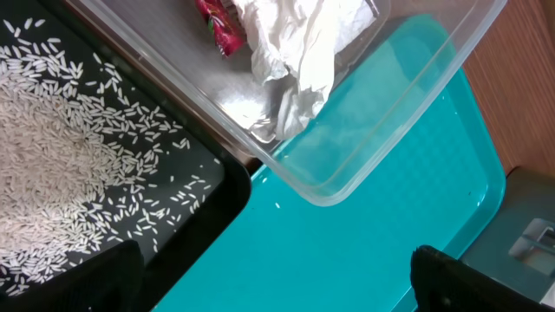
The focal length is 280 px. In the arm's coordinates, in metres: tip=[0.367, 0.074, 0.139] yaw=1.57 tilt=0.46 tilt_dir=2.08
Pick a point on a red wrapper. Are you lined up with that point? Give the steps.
Red wrapper: pixel (228, 35)
Where the gripper would land: (202, 158)
Error right in the picture ≈ 0.009 m
Error up in the picture ≈ 0.084 m
Picture right, in the arm's axes = (cos(yaw), sin(yaw)) = (cos(1.57), sin(1.57)) = (0.001, 1.000)
Picture up, in the arm's axes = (-sin(yaw), cos(yaw)) = (-1.000, 0.001)
Move = error right · picture right + error up · picture up = 0.009 · (0.001, 1.000) + 0.084 · (-1.000, 0.001) = (-0.084, 0.009) m
New position = tip + move = (0.367, 0.074) + (-0.084, 0.009) = (0.283, 0.083) m
Length of the move = √((-0.084)² + 0.009²) = 0.084 m
Lined up (within 0.02 m)? 0.084 ≥ 0.02, so no
